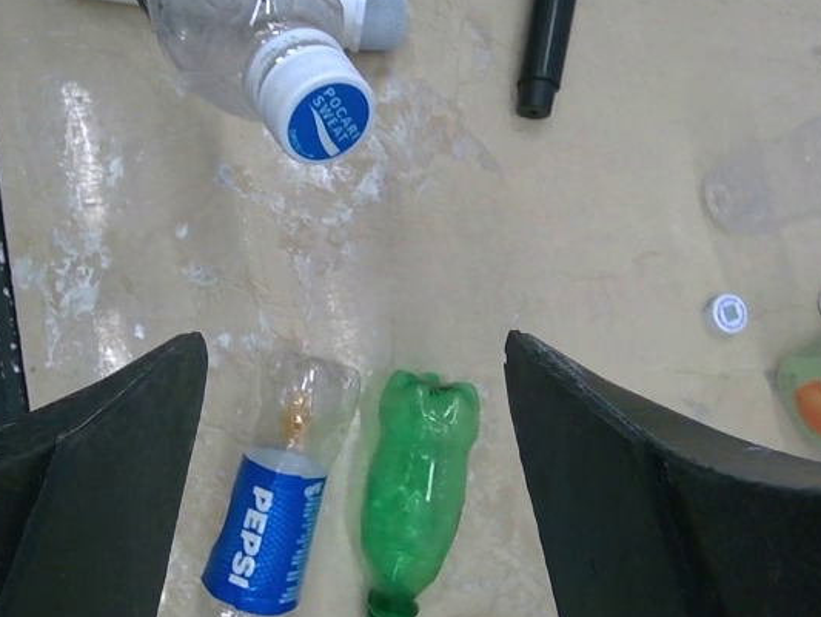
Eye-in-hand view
If the right side of the image is trimmed away right up to the gripper, is the labelled bottle located at <258, 559> removed?
A. no B. yes
=> A
If both were the same real size, which would look bigger in the photo: the white cap located at <311, 99> or the white microphone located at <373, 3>?
A. the white cap B. the white microphone
=> A
